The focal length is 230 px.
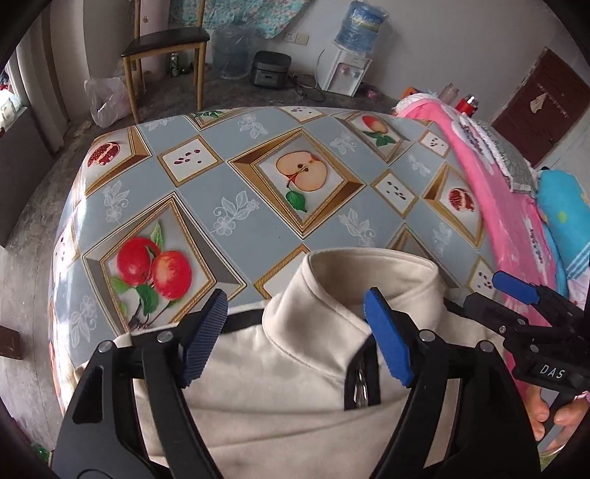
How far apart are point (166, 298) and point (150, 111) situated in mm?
1213

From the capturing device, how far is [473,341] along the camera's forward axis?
20.8cm

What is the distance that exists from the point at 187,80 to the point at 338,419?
1.67 meters

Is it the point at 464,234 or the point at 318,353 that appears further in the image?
the point at 464,234

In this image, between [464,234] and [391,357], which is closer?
[391,357]

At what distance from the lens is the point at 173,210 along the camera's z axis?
21.5cm

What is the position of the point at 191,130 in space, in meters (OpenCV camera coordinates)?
(-0.149, -0.148, 0.273)

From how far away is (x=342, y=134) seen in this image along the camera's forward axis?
1.126ft

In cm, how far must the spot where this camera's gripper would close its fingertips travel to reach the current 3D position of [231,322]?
7.6

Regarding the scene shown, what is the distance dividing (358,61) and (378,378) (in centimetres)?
168.2

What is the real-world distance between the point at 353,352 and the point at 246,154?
0.26 m

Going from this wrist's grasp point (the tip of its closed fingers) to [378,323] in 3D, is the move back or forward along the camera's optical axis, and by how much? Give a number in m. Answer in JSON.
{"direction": "back", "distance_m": 0.041}

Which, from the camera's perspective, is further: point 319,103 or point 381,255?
point 319,103

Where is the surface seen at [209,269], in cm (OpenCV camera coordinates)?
(-8.1, 3.3, 19.9)

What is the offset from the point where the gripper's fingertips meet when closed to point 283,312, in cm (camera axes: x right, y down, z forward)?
(-1.0, 2.2, 2.8)

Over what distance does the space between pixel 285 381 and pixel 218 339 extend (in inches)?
2.58

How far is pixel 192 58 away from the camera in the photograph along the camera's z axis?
3.552ft

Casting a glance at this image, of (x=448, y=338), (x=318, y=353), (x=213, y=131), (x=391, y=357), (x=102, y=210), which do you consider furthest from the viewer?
(x=213, y=131)

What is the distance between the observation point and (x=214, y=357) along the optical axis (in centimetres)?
15.2

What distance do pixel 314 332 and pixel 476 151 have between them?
0.60 m

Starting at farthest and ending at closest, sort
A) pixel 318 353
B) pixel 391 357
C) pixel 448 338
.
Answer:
pixel 448 338 → pixel 318 353 → pixel 391 357

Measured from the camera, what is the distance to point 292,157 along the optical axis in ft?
0.95

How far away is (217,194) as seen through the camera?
23.7 cm

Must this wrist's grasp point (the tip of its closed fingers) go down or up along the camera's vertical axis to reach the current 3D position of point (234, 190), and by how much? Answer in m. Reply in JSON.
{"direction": "up", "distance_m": 0.085}

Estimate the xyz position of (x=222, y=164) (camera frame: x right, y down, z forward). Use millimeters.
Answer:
(-91, -86, 258)

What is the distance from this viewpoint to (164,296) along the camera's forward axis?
0.576ft

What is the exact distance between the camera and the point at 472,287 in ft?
0.85
